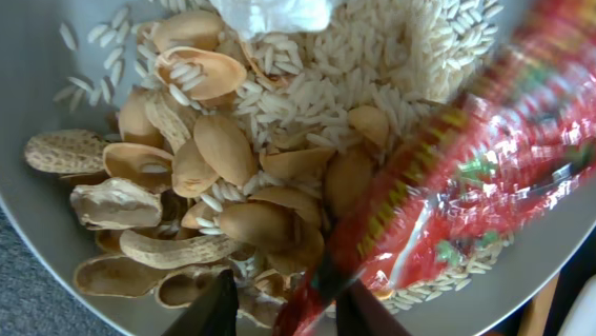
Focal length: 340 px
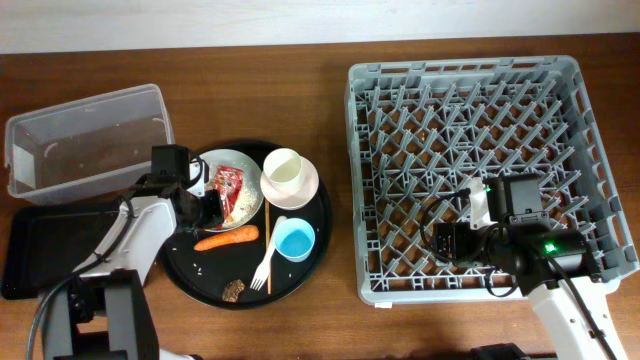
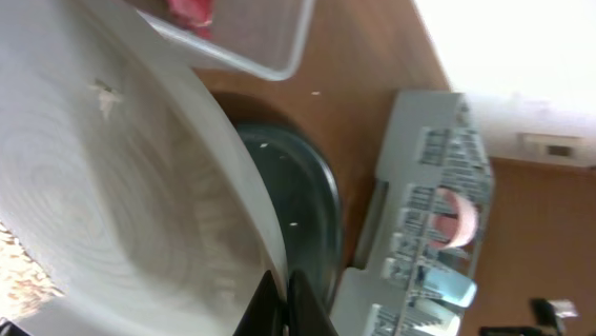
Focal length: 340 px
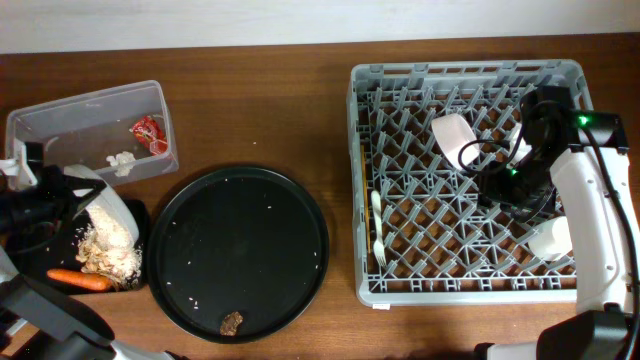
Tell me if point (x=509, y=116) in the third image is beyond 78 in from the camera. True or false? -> False.
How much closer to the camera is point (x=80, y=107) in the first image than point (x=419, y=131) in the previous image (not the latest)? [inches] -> 17.9 in.
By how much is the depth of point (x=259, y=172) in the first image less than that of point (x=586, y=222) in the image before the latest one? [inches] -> 35.0 in.
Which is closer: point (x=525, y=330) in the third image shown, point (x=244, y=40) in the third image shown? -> Point (x=244, y=40) in the third image shown.
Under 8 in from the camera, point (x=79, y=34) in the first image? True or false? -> True.
